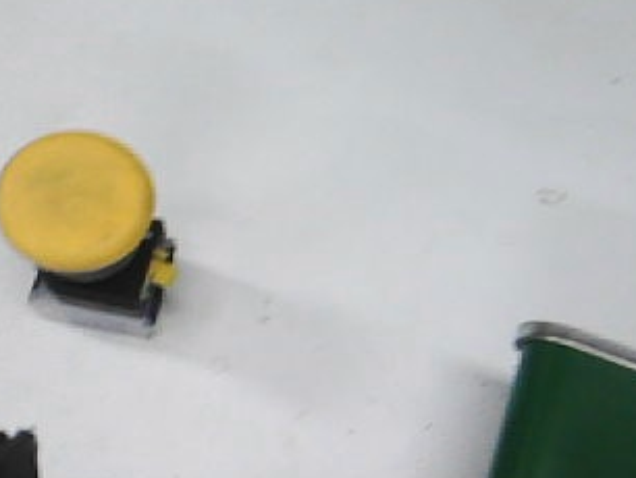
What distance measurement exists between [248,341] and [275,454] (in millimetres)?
36

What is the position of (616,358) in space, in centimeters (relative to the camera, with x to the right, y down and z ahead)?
(7.5, 3.0, 25.1)

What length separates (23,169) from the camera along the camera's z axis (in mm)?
257

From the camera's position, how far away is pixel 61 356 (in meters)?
0.315

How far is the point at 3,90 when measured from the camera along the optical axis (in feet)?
1.140

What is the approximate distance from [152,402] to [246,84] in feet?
0.373

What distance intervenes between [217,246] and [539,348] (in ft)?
0.392

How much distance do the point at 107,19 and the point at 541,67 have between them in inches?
6.03

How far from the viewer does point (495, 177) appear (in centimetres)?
34.5

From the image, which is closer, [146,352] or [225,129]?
[146,352]

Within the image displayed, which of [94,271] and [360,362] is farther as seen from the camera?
[360,362]

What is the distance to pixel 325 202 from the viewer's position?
0.339 m

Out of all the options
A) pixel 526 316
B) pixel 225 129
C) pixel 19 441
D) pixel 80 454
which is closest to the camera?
pixel 19 441

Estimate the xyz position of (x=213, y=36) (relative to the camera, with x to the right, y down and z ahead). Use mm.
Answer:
(-36, -70, 361)

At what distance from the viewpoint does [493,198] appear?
1.123 feet

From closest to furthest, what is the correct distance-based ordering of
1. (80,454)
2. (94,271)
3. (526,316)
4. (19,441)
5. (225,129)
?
(19,441) → (94,271) → (80,454) → (526,316) → (225,129)

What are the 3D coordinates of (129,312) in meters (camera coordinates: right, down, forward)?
(-0.052, 0.021, 0.290)

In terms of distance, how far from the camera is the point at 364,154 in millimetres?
347

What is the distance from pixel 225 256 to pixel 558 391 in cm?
12.5

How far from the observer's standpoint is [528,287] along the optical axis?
1.083 ft

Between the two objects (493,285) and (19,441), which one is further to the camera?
(493,285)

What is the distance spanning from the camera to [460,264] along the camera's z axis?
33.2 cm
